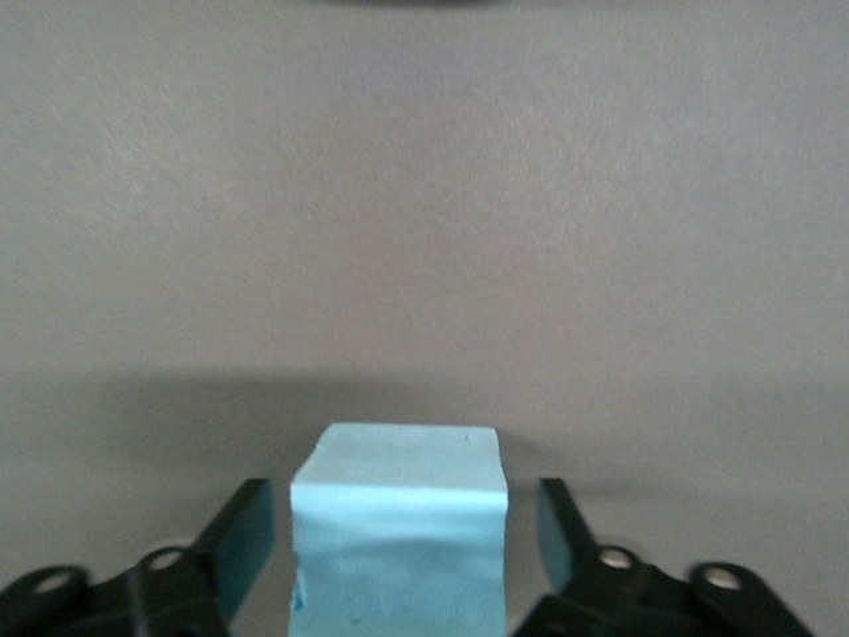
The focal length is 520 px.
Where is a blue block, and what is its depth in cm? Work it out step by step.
Pixel: (399, 504)
Endpoints: (293, 529), (503, 531)
Apparent size = √((503 - 293)² + (531 - 529)²) = 210 px
Real size ≈ 5.6 cm
Distance from the camera = focal length × real size / apparent size = 520 × 5.6 / 210 = 13.9 cm
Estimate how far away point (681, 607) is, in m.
0.10
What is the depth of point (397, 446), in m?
0.17
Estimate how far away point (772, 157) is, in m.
0.19
